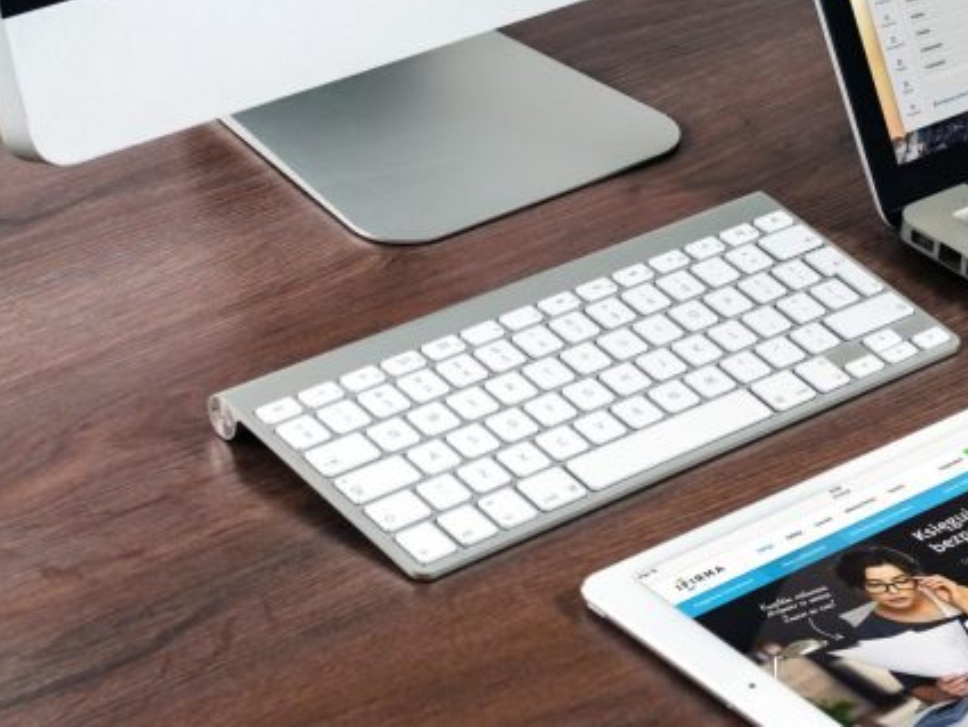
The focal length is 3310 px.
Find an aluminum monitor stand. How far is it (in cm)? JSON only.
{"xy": [452, 140], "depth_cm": 142.2}
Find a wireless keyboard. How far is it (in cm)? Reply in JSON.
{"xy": [584, 386], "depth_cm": 123.6}
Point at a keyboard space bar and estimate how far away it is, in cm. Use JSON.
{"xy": [668, 438], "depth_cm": 121.6}
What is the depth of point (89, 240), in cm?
137.5
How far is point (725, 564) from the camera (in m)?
1.154
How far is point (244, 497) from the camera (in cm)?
120.7
